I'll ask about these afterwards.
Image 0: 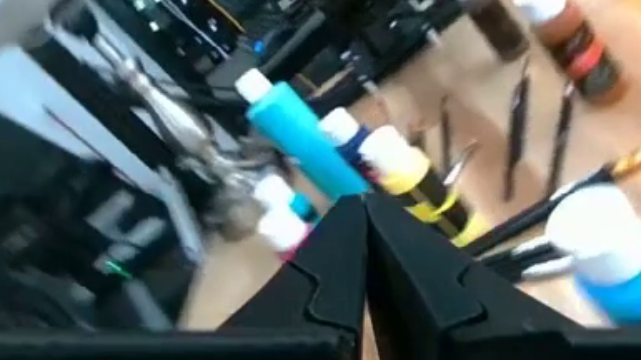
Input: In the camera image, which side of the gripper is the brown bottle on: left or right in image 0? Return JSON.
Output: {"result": "right"}
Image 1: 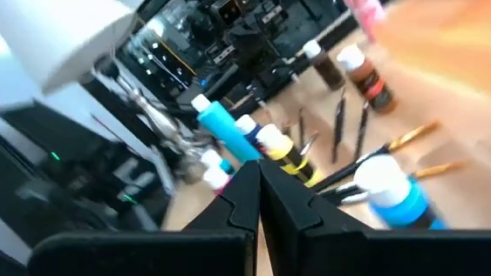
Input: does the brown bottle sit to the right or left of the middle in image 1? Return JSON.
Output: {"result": "right"}
